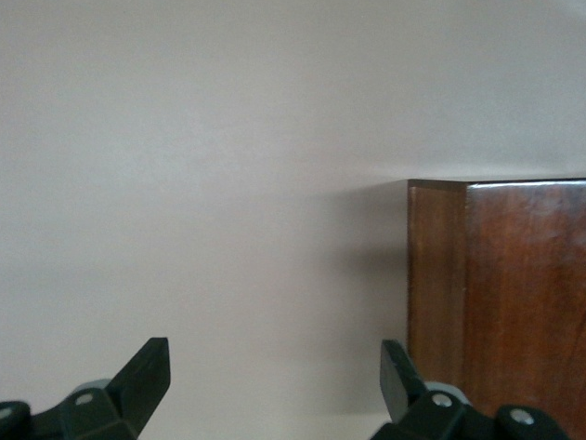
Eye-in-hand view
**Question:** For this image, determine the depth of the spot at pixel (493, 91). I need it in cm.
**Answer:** ~55.9 centimetres.

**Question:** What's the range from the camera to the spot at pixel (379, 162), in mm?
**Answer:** ~577 millimetres.

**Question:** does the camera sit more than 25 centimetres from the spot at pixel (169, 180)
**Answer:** Yes.

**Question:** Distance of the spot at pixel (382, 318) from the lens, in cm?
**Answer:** ~60.8 centimetres.

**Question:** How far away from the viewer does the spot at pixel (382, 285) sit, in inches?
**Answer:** ~23.7 inches.

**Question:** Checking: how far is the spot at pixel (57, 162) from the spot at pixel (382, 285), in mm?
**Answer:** ~575 millimetres.

